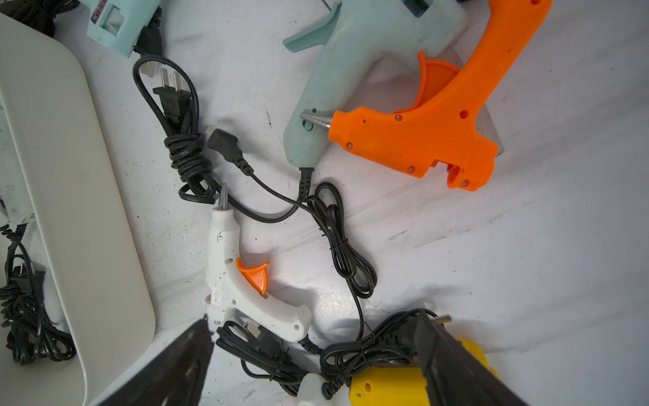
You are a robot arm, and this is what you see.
If a sheet slid horizontally across the camera's lens and covered the white glue gun at (237, 284) before the large mint glue gun at (366, 31), which side did it come in from, right or left?
1. left
2. right
-> 1
If someone named the wrong side of the white glue gun at (237, 284) for the large mint glue gun at (366, 31) from the camera's view, which side would the error say: right or left?
1. left
2. right
-> 1
